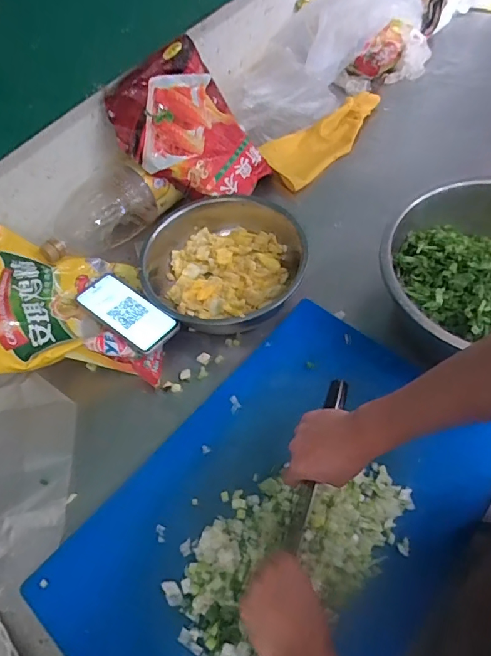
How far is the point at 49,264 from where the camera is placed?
733mm

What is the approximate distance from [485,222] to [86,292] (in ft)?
2.103

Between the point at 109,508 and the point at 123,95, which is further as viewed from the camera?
the point at 123,95

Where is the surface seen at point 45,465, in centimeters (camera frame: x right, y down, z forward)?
(-28.0, 19.2, 63.6)

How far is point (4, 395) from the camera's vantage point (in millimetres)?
700

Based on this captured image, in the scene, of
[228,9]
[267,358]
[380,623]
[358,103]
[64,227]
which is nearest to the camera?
[380,623]

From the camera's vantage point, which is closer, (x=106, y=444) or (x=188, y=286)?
(x=106, y=444)

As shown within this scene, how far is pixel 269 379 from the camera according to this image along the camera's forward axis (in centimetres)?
65.9

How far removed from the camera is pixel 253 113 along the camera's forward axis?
86.0 centimetres

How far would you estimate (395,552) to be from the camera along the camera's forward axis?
0.520 m

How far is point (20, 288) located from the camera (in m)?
0.692

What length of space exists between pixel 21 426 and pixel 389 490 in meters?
0.522

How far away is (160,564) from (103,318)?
0.354m

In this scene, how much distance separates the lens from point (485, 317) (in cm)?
62.9

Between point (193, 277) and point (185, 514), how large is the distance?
0.385 metres

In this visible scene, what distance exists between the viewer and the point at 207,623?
50.1cm

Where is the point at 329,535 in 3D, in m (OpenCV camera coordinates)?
(0.096, 0.238, 0.524)

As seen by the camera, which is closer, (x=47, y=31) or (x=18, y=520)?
(x=47, y=31)

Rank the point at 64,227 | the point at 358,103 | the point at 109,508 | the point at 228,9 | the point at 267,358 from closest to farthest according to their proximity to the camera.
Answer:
the point at 109,508 → the point at 267,358 → the point at 64,227 → the point at 228,9 → the point at 358,103

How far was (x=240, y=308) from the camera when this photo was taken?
72.4cm

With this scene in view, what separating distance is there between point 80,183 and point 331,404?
1.881 feet

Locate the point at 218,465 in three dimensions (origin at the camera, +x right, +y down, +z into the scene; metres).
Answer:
(-0.035, 0.180, 0.597)

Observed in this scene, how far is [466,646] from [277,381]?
37.4 centimetres
